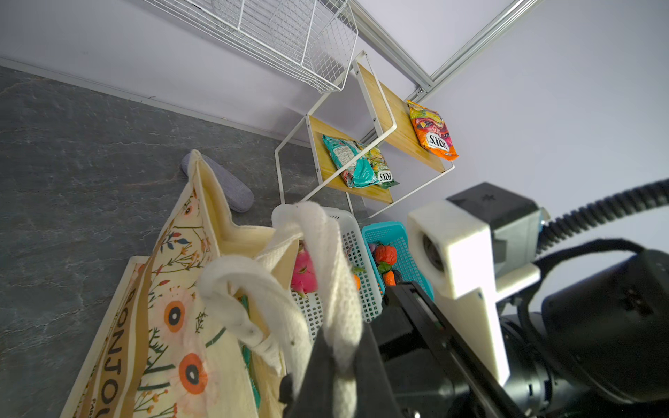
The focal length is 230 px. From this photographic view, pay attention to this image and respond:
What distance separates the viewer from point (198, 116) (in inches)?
22.79

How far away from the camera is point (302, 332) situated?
0.364 feet

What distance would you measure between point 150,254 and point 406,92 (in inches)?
32.48

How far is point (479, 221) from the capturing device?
94 millimetres

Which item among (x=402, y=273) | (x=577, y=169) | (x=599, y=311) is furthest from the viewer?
(x=402, y=273)

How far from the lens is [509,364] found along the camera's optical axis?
0.138 meters

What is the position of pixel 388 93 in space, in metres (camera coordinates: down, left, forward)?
(-0.257, -0.122, 0.576)

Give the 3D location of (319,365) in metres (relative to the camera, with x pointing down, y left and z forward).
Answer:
(0.045, 0.006, 0.070)

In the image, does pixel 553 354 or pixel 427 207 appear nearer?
pixel 427 207

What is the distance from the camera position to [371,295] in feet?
1.933

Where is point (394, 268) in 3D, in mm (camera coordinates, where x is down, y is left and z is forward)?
(205, -198, 831)

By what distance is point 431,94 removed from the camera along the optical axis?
2.640 feet

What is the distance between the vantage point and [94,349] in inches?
12.30

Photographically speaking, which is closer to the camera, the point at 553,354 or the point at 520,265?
the point at 520,265

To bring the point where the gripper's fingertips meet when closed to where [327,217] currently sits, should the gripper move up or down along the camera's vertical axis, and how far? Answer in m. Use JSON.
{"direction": "up", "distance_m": 0.046}

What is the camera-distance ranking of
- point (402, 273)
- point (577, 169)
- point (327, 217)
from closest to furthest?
point (327, 217)
point (577, 169)
point (402, 273)

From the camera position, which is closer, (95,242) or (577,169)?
(95,242)

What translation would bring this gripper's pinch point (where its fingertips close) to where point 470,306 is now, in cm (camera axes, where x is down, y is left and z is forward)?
(-0.6, -6.4, 1.9)

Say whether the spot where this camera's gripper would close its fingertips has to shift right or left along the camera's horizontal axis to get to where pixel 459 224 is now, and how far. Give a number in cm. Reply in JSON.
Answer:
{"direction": "right", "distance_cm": 5.0}

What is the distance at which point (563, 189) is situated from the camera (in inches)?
23.37

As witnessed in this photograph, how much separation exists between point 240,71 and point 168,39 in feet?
0.463

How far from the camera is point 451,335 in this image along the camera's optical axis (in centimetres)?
13.7

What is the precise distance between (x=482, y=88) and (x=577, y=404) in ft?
2.558

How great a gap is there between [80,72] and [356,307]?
26.15 inches

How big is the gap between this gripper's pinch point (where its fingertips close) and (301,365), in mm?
29

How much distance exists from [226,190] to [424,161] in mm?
453

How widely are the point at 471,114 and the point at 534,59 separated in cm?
18.4
